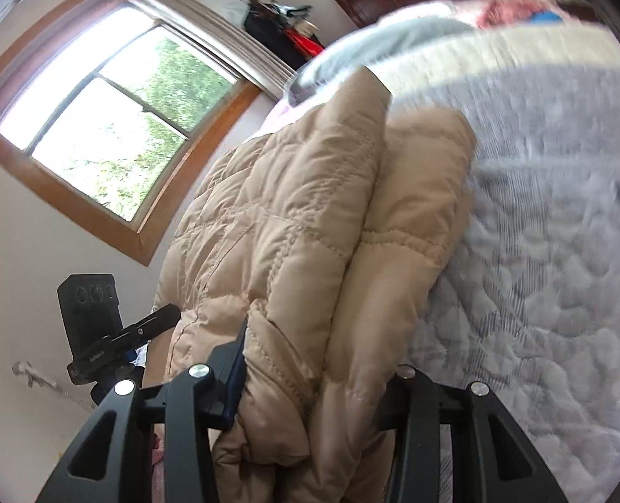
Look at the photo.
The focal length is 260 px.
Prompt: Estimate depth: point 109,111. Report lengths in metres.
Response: 1.064 m, roughly.

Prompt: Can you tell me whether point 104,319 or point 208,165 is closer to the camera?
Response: That's point 104,319.

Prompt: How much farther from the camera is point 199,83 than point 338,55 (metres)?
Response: My estimate is 0.805 m.

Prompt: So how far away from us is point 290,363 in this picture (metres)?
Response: I'd say 0.077 m.

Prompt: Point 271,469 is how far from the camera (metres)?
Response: That's 0.069 m.

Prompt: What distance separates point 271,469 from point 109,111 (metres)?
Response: They're about 1.853 m apart.

